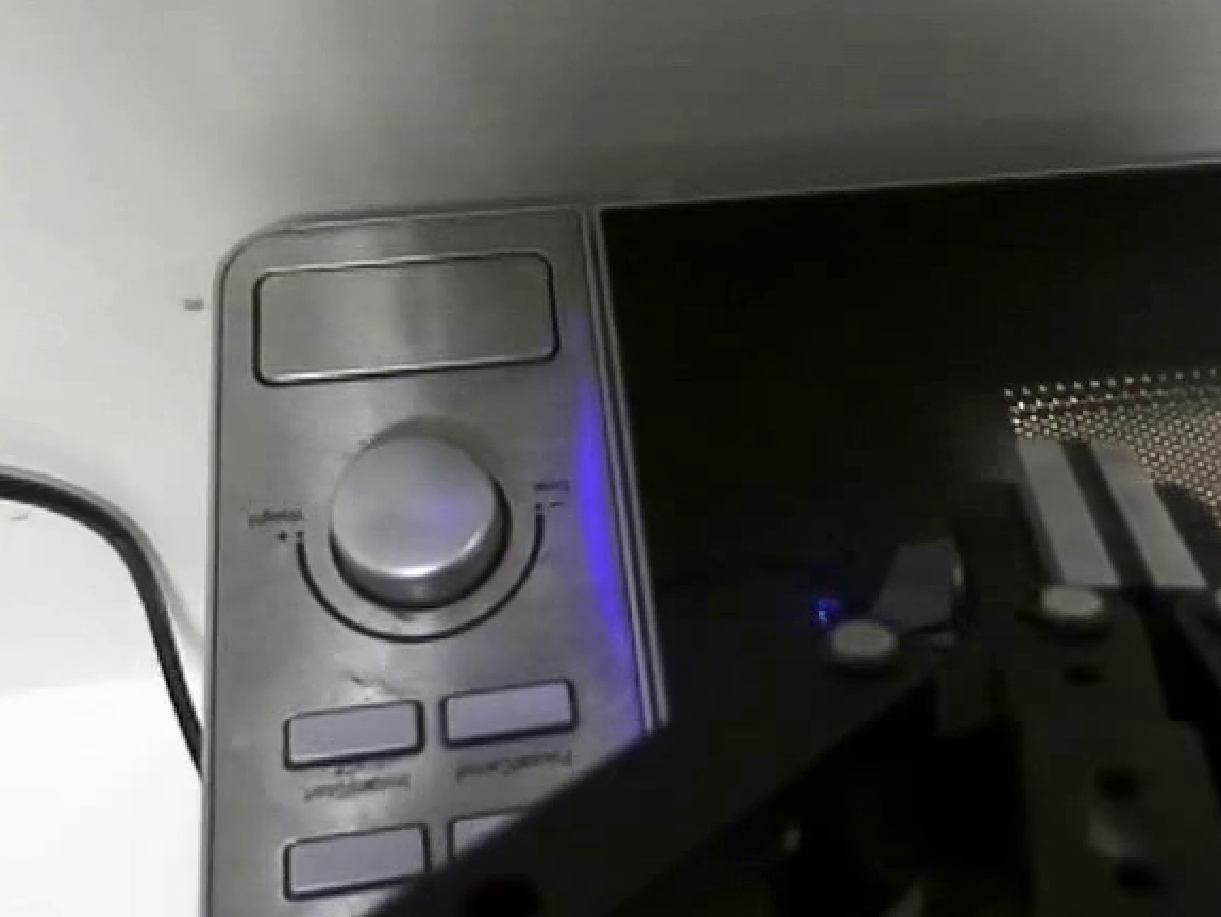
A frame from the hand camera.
to get centred horizontally in the frame, the small pale rectangular buttons needs to go right.
Vertical direction of the small pale rectangular buttons from the round silver knob in the frame: down
To reach the horizontal middle of the picture, the round silver knob must slide right.
